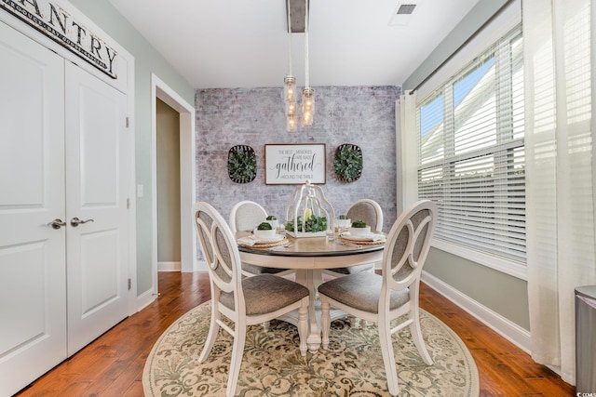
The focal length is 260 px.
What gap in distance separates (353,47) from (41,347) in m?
3.52

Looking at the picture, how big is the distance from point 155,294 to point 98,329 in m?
0.77

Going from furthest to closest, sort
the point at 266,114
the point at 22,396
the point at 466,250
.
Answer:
the point at 266,114 → the point at 466,250 → the point at 22,396

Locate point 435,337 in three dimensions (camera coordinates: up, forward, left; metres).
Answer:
(-1.00, 1.91, -0.99)

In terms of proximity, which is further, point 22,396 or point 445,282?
point 445,282

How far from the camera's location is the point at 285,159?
12.5ft

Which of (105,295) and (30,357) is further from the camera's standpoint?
(105,295)

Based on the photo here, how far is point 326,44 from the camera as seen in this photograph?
2762 mm

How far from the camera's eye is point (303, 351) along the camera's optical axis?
168cm

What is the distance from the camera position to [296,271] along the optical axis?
2.09 m

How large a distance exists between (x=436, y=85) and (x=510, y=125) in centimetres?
121

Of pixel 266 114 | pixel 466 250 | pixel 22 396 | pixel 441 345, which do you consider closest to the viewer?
pixel 22 396

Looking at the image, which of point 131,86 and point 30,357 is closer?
point 30,357

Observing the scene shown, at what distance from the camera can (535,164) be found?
5.24 ft

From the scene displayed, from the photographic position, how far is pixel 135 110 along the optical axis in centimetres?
252

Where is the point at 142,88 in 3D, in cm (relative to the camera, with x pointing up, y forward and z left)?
(110, 264, 156)

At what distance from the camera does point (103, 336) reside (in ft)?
6.61

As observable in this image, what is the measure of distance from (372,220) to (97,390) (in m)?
2.28

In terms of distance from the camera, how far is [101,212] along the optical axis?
2.05m

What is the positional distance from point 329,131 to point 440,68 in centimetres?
155

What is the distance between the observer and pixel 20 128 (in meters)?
1.47

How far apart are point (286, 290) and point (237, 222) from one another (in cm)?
109

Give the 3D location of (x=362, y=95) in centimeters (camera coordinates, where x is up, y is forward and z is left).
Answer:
(151, 385, -94)
